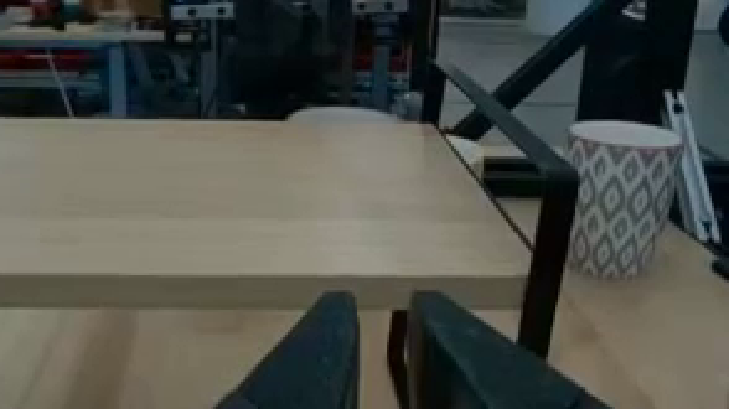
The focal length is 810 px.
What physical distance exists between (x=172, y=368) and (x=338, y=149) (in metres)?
0.18

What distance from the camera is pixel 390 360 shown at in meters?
0.48

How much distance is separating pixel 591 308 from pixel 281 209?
0.34 m

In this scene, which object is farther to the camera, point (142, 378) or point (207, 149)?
point (142, 378)

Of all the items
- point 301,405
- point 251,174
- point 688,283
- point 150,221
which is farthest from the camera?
point 688,283

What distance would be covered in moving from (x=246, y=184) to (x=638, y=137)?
367 mm

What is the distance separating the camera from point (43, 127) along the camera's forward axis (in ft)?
1.32

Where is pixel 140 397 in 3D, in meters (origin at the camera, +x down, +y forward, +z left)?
(0.106, 0.433, 0.123)

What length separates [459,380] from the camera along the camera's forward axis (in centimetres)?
8.2

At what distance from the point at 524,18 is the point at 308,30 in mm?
3841

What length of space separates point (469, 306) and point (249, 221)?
0.282 feet

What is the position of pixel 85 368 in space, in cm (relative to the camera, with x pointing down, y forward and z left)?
(9.5, 45.9, 16.3)

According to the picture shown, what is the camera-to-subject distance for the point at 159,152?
380mm

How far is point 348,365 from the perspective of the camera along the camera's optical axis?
8.2cm

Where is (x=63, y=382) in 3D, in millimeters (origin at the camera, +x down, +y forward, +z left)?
(100, 440, 169)

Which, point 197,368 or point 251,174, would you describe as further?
point 197,368

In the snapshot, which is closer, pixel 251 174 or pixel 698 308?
pixel 251 174

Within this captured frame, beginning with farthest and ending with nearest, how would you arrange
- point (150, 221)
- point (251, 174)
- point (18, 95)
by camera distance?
point (18, 95) > point (251, 174) > point (150, 221)

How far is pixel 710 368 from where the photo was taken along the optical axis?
1.650 ft

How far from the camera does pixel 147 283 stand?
241 millimetres

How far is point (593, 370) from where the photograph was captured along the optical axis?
0.49 metres

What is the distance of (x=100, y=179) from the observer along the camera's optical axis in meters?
0.33

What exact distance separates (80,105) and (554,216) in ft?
11.82
